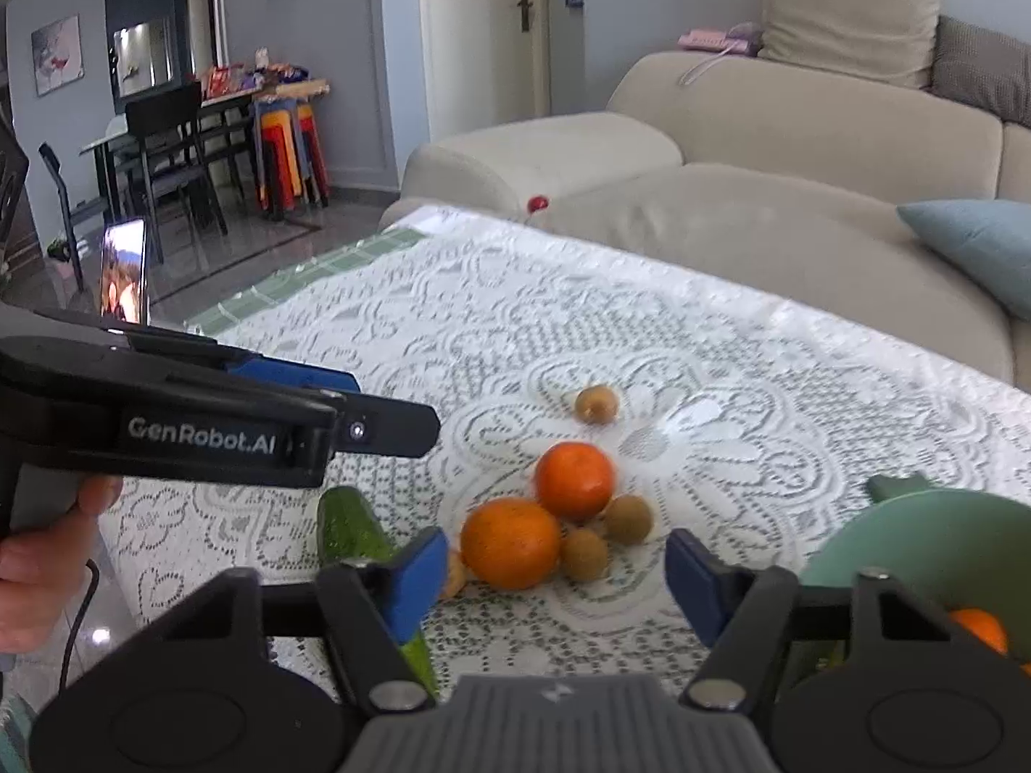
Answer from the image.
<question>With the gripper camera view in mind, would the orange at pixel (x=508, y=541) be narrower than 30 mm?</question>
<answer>no</answer>
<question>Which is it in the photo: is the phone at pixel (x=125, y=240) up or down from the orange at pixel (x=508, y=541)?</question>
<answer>up</answer>
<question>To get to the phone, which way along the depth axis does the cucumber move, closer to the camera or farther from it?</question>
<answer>farther</answer>
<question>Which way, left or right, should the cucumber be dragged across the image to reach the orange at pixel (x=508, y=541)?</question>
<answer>right</answer>
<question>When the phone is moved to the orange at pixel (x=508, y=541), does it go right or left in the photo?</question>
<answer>right</answer>
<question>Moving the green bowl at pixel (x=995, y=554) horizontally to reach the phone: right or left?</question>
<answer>left</answer>
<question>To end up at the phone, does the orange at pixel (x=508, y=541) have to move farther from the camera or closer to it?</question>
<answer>farther</answer>
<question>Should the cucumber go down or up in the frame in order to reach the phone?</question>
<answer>up</answer>
